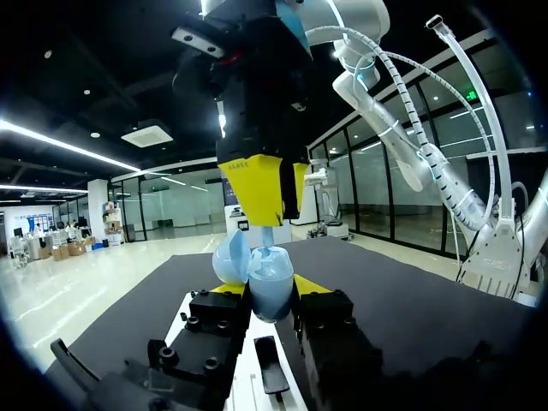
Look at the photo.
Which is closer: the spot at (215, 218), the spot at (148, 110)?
spot at (148, 110)
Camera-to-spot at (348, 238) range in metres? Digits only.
2.86
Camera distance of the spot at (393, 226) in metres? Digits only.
2.39
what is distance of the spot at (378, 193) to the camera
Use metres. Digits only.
2.73
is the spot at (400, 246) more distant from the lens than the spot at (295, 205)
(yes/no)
yes
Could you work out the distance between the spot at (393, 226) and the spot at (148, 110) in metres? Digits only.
4.68
